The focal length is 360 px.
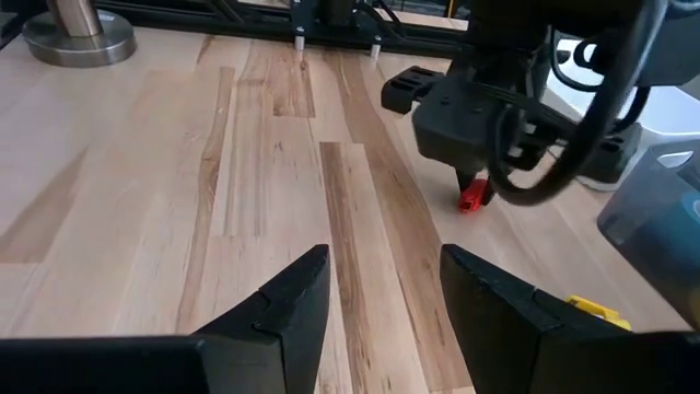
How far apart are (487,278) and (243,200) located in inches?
9.20

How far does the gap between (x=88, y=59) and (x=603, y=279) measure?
529 millimetres

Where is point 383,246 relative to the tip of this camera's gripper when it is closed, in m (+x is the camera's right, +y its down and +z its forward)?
(0.008, 0.019, 0.163)

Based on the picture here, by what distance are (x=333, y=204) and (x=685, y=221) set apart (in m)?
0.283

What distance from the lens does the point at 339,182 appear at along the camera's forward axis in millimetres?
313

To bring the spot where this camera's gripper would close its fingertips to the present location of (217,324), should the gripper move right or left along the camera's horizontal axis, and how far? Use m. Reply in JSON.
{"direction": "left", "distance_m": 0.035}

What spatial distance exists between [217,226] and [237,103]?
0.164 metres

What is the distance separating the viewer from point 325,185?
30.8 centimetres

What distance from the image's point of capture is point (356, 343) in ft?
0.712

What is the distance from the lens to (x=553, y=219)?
1.086 feet

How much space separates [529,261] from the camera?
0.289 m

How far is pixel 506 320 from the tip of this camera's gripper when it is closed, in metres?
0.045

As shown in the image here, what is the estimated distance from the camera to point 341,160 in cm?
33.6

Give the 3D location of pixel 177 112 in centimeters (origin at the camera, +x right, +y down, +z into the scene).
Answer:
(-17.5, -8.2, 34.2)

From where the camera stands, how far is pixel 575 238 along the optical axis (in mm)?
318

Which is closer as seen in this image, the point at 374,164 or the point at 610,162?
the point at 610,162

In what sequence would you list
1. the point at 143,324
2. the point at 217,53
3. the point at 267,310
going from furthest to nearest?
the point at 217,53 → the point at 143,324 → the point at 267,310

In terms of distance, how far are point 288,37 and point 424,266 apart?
1.239ft

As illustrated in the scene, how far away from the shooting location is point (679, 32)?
154 millimetres

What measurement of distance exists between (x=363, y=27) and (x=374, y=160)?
26.4 centimetres

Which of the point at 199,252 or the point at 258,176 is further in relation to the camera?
the point at 258,176

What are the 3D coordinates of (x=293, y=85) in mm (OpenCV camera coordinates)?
(-76, -130, 414)

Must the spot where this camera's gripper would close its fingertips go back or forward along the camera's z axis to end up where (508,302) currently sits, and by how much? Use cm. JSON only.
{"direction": "back", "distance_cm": 4.1}

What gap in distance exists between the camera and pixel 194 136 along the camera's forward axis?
32.2 centimetres

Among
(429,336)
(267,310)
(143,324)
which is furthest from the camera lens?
(429,336)

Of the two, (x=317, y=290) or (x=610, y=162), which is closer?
(x=317, y=290)

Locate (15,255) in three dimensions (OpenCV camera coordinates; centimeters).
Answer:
(-21.1, 3.6, 21.7)
